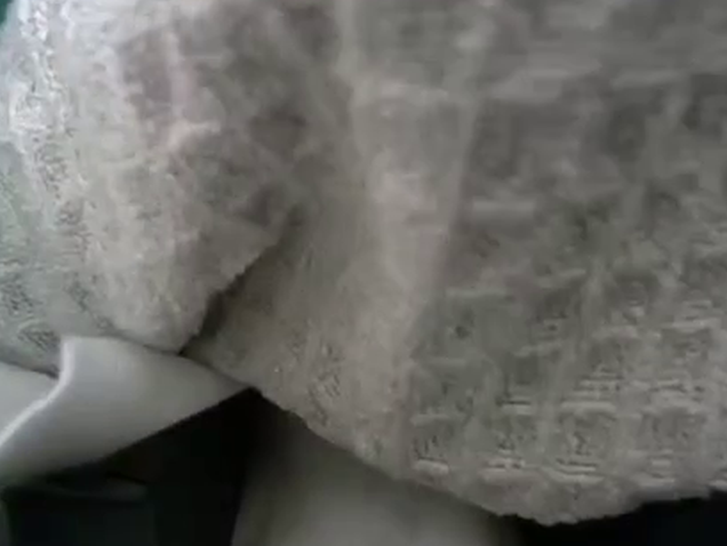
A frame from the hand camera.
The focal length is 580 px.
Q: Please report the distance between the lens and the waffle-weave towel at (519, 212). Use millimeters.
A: 53 mm.
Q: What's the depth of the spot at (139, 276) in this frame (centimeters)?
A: 5.8 cm.
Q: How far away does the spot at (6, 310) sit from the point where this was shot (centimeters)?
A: 6.6 cm.
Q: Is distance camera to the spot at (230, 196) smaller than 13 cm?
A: Yes.
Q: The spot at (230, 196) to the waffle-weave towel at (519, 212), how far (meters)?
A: 0.027 m.
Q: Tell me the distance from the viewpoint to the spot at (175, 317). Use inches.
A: 2.3 in.
